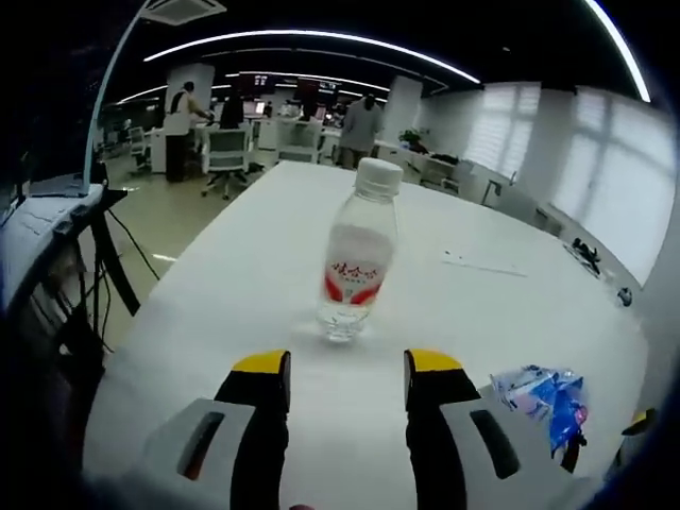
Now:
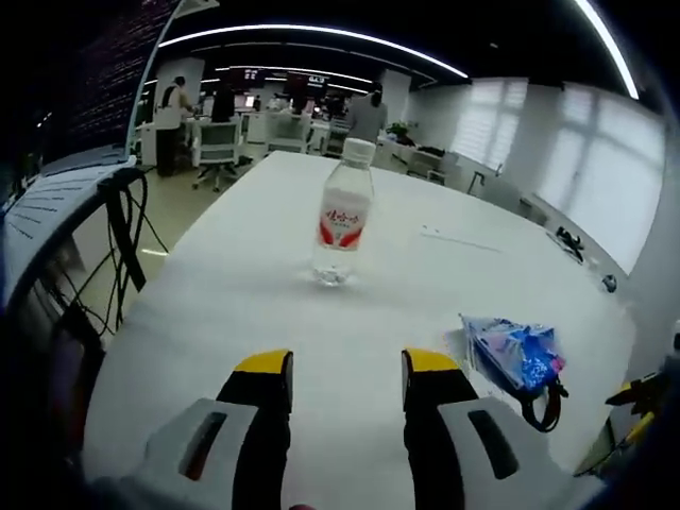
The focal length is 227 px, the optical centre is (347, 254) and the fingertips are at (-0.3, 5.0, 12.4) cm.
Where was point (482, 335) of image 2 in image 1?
[511, 394]
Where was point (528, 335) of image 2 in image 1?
[558, 389]
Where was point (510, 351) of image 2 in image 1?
[541, 417]
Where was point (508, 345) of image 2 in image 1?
[539, 411]
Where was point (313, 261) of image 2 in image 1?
[320, 310]
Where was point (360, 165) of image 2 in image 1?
[379, 197]
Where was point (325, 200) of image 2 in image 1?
[334, 242]
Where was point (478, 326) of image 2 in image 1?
[507, 383]
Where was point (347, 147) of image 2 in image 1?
[362, 171]
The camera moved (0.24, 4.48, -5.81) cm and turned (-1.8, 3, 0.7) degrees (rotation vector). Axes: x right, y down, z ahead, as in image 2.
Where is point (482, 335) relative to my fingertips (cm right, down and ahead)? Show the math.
In image 1: (511, 394)
Lens distortion: too large to triangulate
Depth by eye ≈ 23.1 cm
Right of the camera ≈ 16.8 cm
Down from the camera ≈ 10.0 cm
From the fingertips = (right, down, depth) − fingertips = (16.8, 10.0, 23.1) − (-0.3, 5.0, 12.4) = (17.1, 5.0, 10.7) cm
Between the fingers? no
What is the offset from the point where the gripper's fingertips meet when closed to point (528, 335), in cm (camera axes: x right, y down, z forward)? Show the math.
In image 1: (558, 389)
Lens distortion: too large to triangulate
Depth by eye ≈ 21.4 cm
Right of the camera ≈ 24.0 cm
Down from the camera ≈ 10.7 cm
From the fingertips = (right, down, depth) − fingertips = (24.0, 10.7, 21.4) − (-0.3, 5.0, 12.4) = (24.3, 5.7, 9.0) cm
Between the fingers? no
